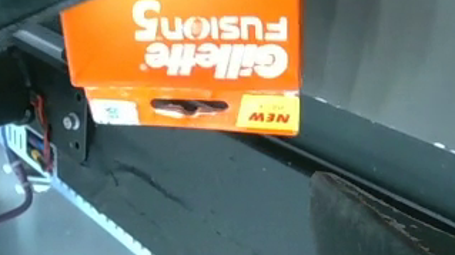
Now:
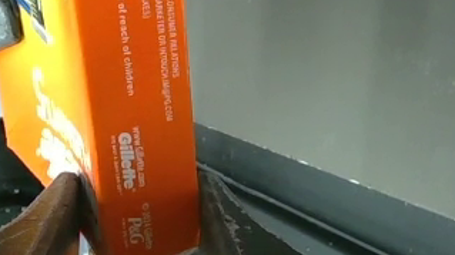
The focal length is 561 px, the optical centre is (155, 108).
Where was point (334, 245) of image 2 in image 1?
[293, 164]
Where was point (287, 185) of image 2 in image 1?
hidden
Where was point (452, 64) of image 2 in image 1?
out of view
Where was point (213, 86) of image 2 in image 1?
out of view
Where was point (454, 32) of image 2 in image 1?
out of view
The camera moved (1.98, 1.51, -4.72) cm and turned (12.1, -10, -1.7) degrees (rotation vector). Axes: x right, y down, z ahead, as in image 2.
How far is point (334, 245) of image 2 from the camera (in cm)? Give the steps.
Same point in image 1: (293, 164)
Lens distortion: small
Without the rotation = (293, 164) rotated by (-12.1, 10, 1.7) degrees = (409, 302)
Disparity in x = 409 - 334 = 75 px
Pixels from centre = 409 - 155 = 254 px
Depth = (focal length * move right - pixels from centre * move ahead) / disparity = (561 * 1.98 - 254 * (-4.72)) / 75 = (1110.78 - (-1198.88)) / 75 = 2309.66 / 75 = 30.8 cm
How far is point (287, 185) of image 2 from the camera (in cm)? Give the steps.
Same point in image 1: hidden, so can't triangulate
Depth ≈ 34.9 cm
